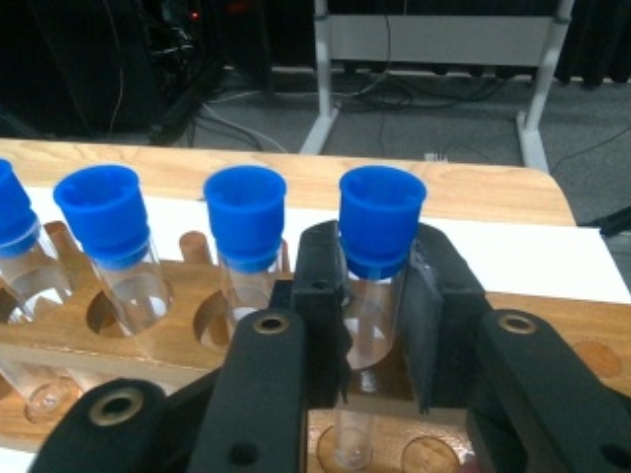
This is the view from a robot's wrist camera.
Which sits further from the lens, the spot at pixel [265, 205] or the spot at pixel [73, 95]? Answer: the spot at pixel [73, 95]
Which sits further from the lens, the spot at pixel [452, 99] or the spot at pixel [328, 334]? Answer: the spot at pixel [452, 99]
Which sits further from the lens, the spot at pixel [486, 253] or the spot at pixel [202, 336]? Answer: the spot at pixel [486, 253]
how far away is the spot at pixel [401, 253] from the camera in this shot Answer: ~7.9 cm
Judging from the image, how far is the spot at pixel [202, 336] from the spot at pixel [328, 334]? Answer: ~4.9 cm
